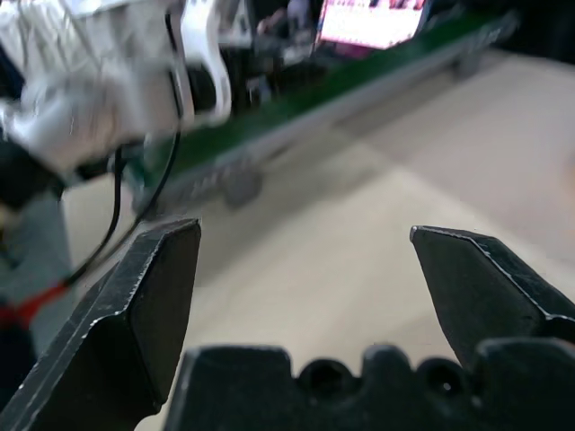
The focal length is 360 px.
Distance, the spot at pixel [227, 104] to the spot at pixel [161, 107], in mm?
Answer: 55
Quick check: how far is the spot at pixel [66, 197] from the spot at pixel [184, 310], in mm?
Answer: 465
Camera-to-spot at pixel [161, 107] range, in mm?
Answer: 262
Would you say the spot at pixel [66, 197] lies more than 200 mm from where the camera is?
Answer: Yes.
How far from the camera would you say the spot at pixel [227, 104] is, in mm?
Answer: 293
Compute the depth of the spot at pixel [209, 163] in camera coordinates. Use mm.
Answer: 364
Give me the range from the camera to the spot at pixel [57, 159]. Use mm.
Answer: 247
